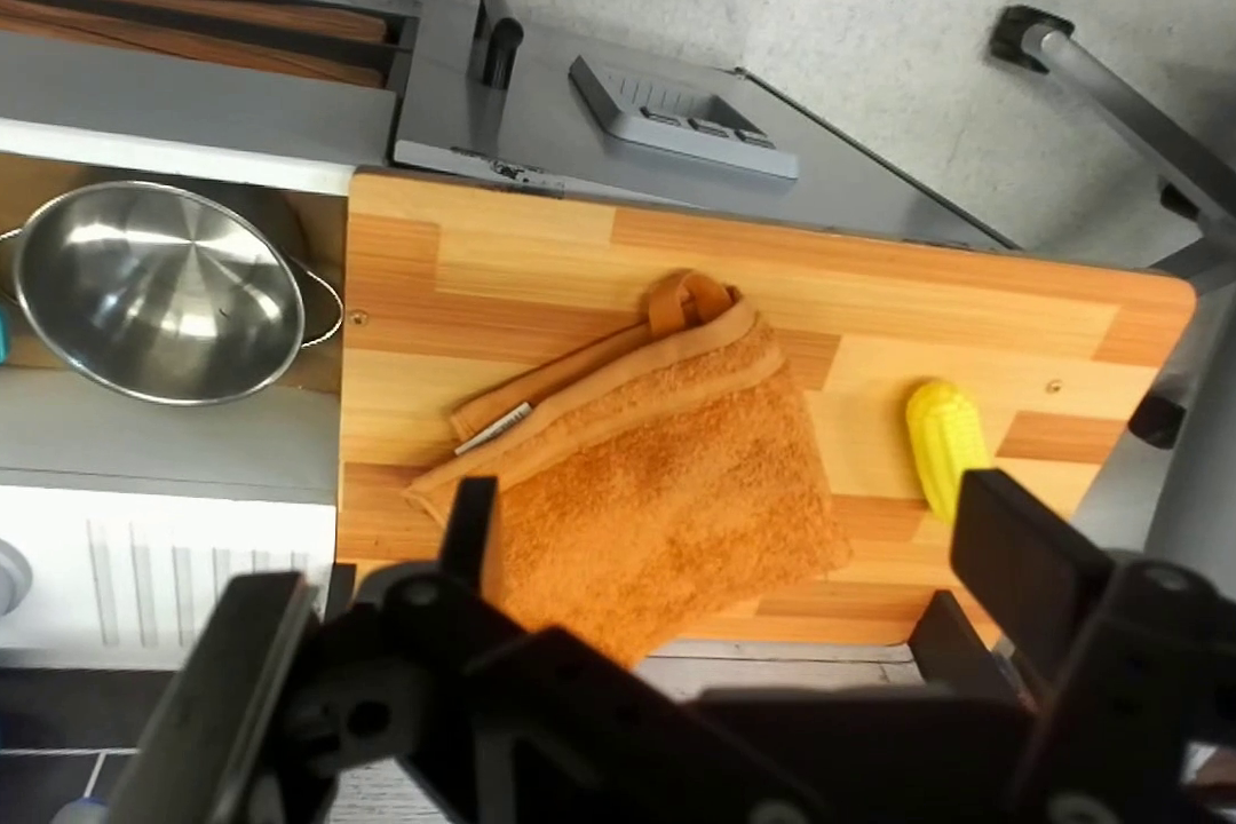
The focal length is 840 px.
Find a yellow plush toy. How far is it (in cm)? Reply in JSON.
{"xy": [942, 440], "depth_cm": 40.7}
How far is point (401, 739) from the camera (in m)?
0.104
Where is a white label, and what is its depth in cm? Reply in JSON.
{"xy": [494, 428], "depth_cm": 37.8}
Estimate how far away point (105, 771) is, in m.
0.392
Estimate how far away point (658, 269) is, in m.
0.360
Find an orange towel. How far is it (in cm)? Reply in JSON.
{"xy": [662, 504], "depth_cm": 40.0}
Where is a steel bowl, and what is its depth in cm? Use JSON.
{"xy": [159, 292], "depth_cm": 41.7}
